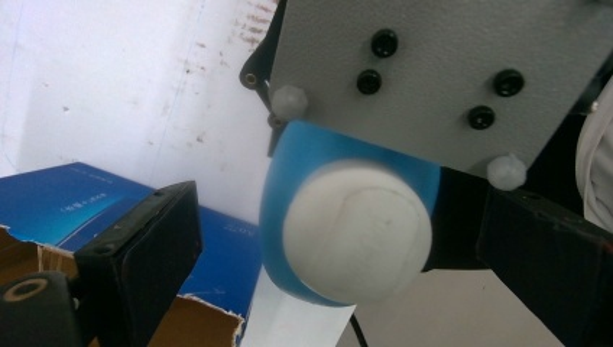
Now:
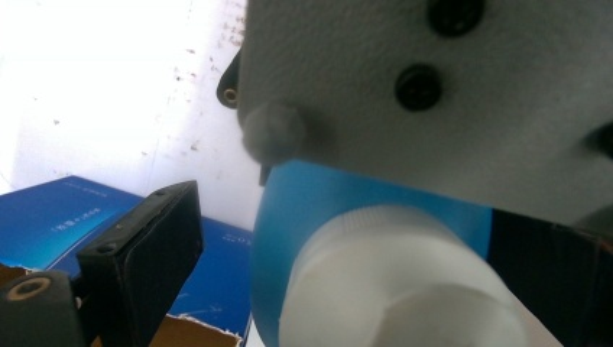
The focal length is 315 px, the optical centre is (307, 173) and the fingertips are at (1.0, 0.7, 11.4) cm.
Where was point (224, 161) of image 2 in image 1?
[228, 153]
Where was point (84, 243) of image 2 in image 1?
[92, 224]
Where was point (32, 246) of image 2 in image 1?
[41, 224]
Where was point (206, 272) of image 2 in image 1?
[209, 258]
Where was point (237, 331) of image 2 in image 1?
[240, 313]
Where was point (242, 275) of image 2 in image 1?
[243, 262]
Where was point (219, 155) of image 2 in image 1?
[223, 147]
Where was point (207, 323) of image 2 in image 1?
[211, 303]
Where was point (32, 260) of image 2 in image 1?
[43, 237]
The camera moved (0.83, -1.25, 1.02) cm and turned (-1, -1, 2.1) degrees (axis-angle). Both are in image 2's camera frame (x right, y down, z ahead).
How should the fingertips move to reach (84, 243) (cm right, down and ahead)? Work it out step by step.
Match in image 1: (92, 224)
Lens distortion: small
Corrected for the turn = (92, 224) rotated by (1, 1, -2.1) degrees = (102, 225)
Parallax in x = 102 - 84 = 18 px
Pixels from centre = 102 - 307 = -205 px
Depth = (focal length * move right - pixels from centre * move ahead) / parallax = (315 * 0.83 - (-205) * 1.02) / 18 = (261.45 - (-209.1)) / 18 = 470.55 / 18 = 26.1 cm
Right of the camera = (x - centre x) * depth / focal length = (84 - 307) * 26.1 / 315 = -18.5 cm
Down from the camera = (y - centre y) * depth / focal length = (243 - 173) * 26.1 / 315 = 5.8 cm
Offset = (right, down, depth) - fingertips = (-18.5, 5.8, 26.1) - (1.0, 0.7, 11.4) = (-19.5, 5.1, 14.7) cm
Would closing now pinch that exact spot? no
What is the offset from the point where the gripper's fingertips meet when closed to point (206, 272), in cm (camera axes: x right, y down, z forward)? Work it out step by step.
Match in image 1: (209, 258)
Lens distortion: small
Corrected for the turn = (209, 258) rotated by (1, 1, -2.1) degrees = (218, 255)
Parallax in y = 255 - 272 = -17 px
Pixels from centre = 255 - 173 = 82 px
Depth = (focal length * move down - pixels from centre * move ahead) / parallax = (315 * (-1.25) - 82 * 1.02) / (-17) = (-393.75 - 83.64) / (-17) = -477.39 / (-17) = 28.1 cm
Right of the camera = (x - centre x) * depth / focal length = (206 - 307) * 28.1 / 315 = -9.0 cm
Down from the camera = (y - centre y) * depth / focal length = (272 - 173) * 28.1 / 315 = 8.8 cm
Offset = (right, down, depth) - fingertips = (-9.0, 8.8, 28.1) - (1.0, 0.7, 11.4) = (-10.0, 8.1, 16.7) cm
Would closing now pinch that exact spot? no
